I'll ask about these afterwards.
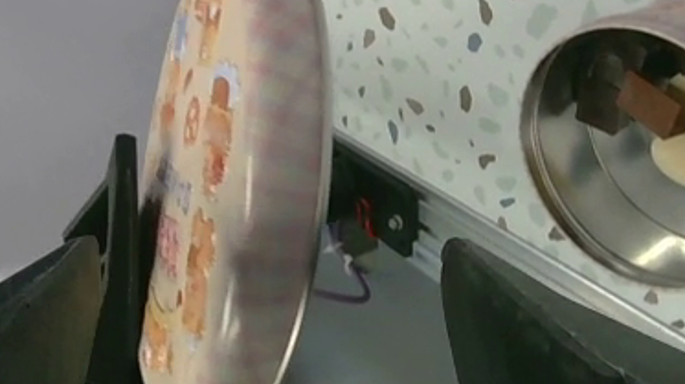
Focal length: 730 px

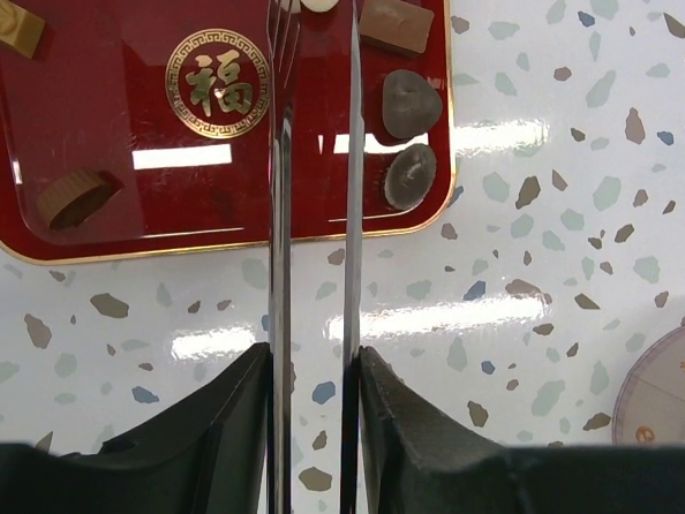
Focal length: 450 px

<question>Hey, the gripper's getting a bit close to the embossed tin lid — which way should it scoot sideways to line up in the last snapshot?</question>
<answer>right</answer>
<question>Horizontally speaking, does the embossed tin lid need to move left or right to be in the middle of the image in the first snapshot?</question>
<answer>right</answer>
